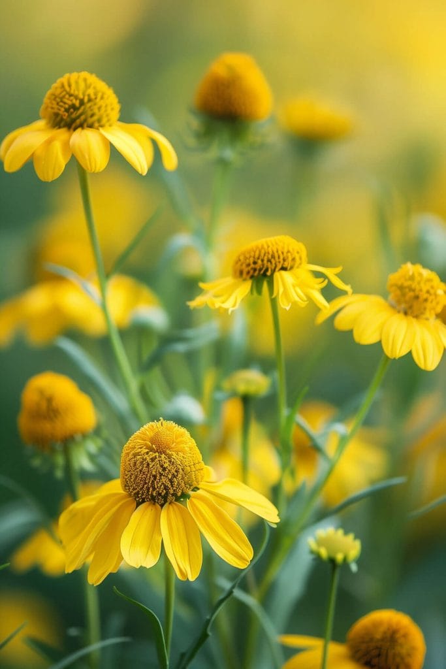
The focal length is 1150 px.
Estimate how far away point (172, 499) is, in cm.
22.8
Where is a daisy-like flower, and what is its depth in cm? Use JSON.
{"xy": [159, 511], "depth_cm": 22.7}
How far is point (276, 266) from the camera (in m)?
0.25
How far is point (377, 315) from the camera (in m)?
0.26
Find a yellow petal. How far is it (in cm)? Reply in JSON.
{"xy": [110, 544], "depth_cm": 22.7}
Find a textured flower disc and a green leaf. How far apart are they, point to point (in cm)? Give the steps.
Textured flower disc: pixel (160, 464), depth: about 22.6 cm
Green leaf: pixel (362, 496), depth: about 25.6 cm
Offset across the image: about 4.4 cm
Depth offset = 25.6 - 22.6 = 3.0 cm
Distance = sqrt(offset across the image^2 + depth offset^2) = sqrt(4.4^2 + 3.0^2) = 5.3 cm
